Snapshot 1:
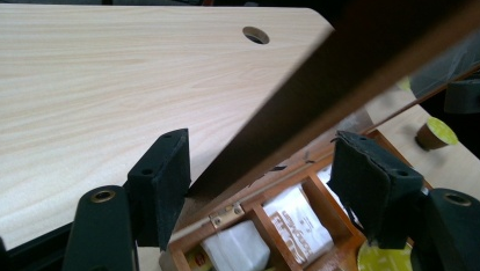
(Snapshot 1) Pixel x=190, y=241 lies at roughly 6.0in from the camera.
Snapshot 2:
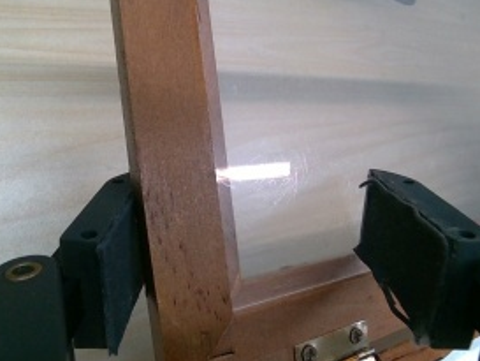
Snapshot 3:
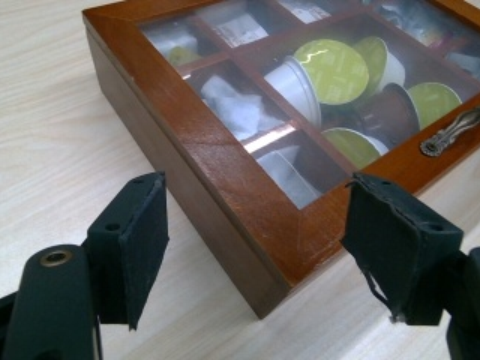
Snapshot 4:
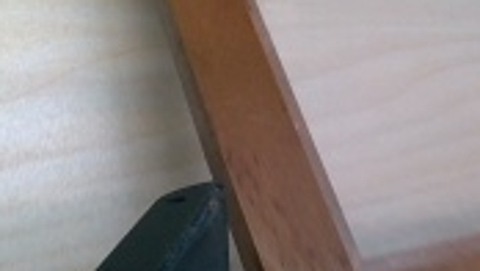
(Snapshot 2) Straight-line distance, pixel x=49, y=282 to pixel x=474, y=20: 17.6in.
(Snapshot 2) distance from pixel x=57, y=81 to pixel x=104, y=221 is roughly 4.3in
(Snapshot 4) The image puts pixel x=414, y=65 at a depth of 7.7in.
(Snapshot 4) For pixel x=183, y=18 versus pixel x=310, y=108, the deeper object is pixel x=310, y=108.
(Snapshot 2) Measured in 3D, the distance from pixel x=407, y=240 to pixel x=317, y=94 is 6.2in.
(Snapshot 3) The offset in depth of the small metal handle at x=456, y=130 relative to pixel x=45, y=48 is -3.5in.
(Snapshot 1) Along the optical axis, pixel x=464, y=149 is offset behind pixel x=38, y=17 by 6.3in.
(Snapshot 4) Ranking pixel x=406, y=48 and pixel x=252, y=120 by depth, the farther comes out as pixel x=406, y=48.
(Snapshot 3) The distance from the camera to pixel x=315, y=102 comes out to 7.4in.
